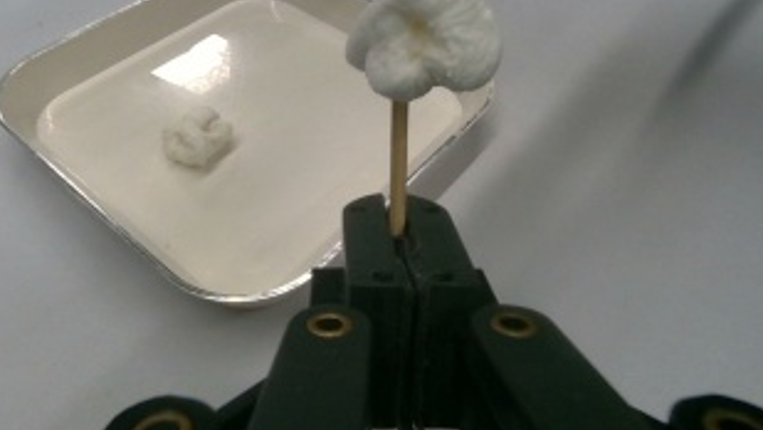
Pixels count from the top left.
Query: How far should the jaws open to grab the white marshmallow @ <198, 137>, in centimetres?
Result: Approximately 2.2 centimetres
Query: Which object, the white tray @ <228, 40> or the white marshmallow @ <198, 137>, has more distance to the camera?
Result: The white tray
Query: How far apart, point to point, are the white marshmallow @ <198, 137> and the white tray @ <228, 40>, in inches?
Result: Approximately 3.1 inches
